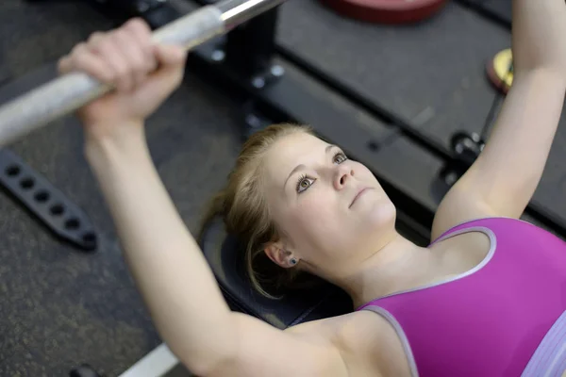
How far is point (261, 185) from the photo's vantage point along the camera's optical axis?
1079 millimetres

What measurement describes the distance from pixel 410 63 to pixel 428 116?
0.95 ft

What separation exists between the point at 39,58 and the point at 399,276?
5.17 feet

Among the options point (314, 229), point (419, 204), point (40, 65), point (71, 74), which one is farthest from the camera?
point (40, 65)

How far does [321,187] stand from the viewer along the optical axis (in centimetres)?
101

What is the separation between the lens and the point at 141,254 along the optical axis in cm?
72

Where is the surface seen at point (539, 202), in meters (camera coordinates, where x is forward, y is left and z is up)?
(1.83, -0.78, -0.04)

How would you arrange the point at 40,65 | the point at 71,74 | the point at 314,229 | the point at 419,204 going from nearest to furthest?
the point at 71,74
the point at 314,229
the point at 419,204
the point at 40,65

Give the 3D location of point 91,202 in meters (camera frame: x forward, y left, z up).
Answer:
(1.74, 0.56, -0.04)

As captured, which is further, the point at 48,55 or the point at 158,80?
the point at 48,55

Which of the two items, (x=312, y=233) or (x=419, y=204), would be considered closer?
(x=312, y=233)

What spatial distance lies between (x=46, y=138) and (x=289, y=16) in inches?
42.9

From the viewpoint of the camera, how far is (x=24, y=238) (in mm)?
1622

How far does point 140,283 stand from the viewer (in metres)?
0.73

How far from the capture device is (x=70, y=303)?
59.6 inches

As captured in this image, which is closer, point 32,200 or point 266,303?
point 266,303

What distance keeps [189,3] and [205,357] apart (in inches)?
74.4

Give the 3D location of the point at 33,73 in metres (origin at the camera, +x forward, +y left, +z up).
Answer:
(1.96, 0.82, 0.37)

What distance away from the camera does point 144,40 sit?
0.68 meters

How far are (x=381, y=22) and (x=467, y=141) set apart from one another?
2.84 feet

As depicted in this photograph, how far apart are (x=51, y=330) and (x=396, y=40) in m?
1.64

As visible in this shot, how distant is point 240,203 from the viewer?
111cm

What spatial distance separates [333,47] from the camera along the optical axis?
231 centimetres
